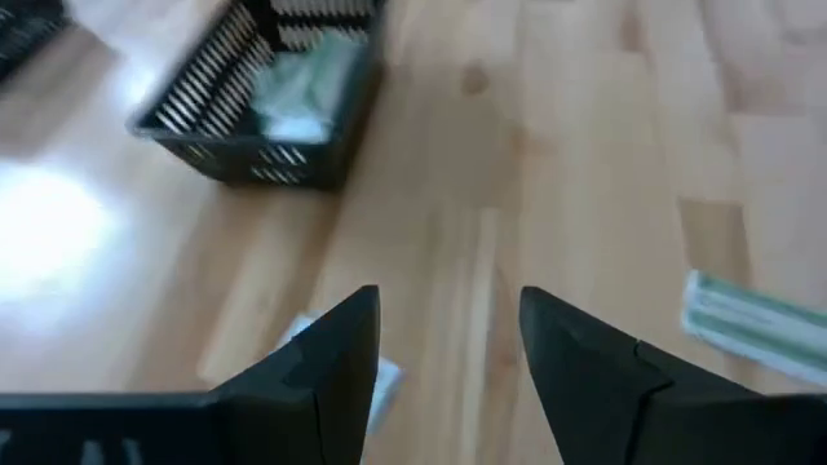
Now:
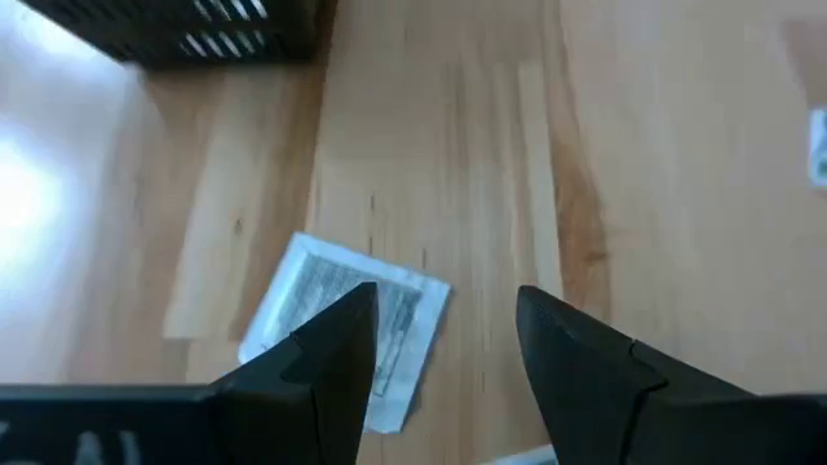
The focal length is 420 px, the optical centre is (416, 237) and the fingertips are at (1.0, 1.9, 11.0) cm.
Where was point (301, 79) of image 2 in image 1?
[326, 203]
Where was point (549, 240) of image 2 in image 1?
[480, 345]
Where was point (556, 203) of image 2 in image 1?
[490, 317]
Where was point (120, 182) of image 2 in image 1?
[188, 263]
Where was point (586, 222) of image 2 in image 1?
[509, 335]
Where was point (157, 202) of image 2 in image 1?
[209, 280]
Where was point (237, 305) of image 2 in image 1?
[251, 358]
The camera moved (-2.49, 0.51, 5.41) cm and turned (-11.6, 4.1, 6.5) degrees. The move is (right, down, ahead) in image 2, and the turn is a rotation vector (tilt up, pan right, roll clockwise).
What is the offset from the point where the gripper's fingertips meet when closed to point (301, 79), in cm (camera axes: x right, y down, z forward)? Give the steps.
In image 1: (326, 203)
Lens distortion: small
With the camera's turn undone = (326, 203) rotated by (11.6, -4.1, -6.5) degrees = (282, 126)
Disparity in y = 126 − 79 = 47 px
Pixels from centre = 126 − 237 = -111 px
Depth = (focal length × move down − pixels from centre × move ahead) ÷ disparity = (420 × 0.51 − (-111) × 5.41) ÷ 47 = (214.2 − (-600.51)) ÷ 47 = 814.71 ÷ 47 = 17.3 cm
Right of the camera = (x − centre x) × depth ÷ focal length = (301 − 416) × 17.3 ÷ 420 = -4.7 cm
Down from the camera = (y − centre y) × depth ÷ focal length = (79 − 237) × 17.3 ÷ 420 = -6.5 cm
From the fingertips = (right, down, depth) − fingertips = (-4.7, -6.5, 17.3) − (1.0, 1.9, 11.0) = (-5.7, -8.4, 6.3) cm
Would the fingertips close on that exact spot? no
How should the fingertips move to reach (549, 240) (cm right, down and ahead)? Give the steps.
In image 1: (480, 345)
Lens distortion: small
With the camera's turn undone = (480, 345) rotated by (11.6, -4.1, -6.5) degrees = (455, 251)
Disparity in x = 455 − 549 = -94 px
Pixels from centre = 455 − 416 = 39 px
Depth = (focal length × move right − pixels from centre × move ahead) ÷ disparity = (420 × (-2.49) − 39 × 5.41) ÷ (-94) = (-1045.8 − 210.99) ÷ (-94) = -1256.79 ÷ (-94) = 13.4 cm
Right of the camera = (x − centre x) × depth ÷ focal length = (549 − 416) × 13.4 ÷ 420 = 4.2 cm
Down from the camera = (y − centre y) × depth ÷ focal length = (240 − 237) × 13.4 ÷ 420 = 0.1 cm
From the fingertips = (right, down, depth) − fingertips = (4.2, 0.1, 13.4) − (1.0, 1.9, 11.0) = (3.2, -1.8, 2.4) cm
Would the fingertips close on that exact spot? no
